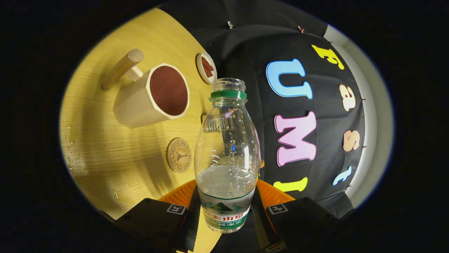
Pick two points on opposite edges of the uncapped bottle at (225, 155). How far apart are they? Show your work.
True size ≈ 5.8 cm
Endpoints: (194, 155), (260, 157)
Size in pixels = √((260 − 194)² + (157 − 155)²) = 66 px
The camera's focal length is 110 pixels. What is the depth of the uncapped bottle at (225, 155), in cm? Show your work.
Distance = focal length × true size ÷ size in pixels = 110 × 5.8 ÷ 66 = 9.7 cm
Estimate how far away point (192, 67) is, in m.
0.428
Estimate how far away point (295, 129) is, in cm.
58.6
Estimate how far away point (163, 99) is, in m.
0.157
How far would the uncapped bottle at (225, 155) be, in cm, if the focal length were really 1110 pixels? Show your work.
Distance = focal length × true size ÷ size in pixels = 1110 × 5.8 ÷ 66 = 97.5 cm
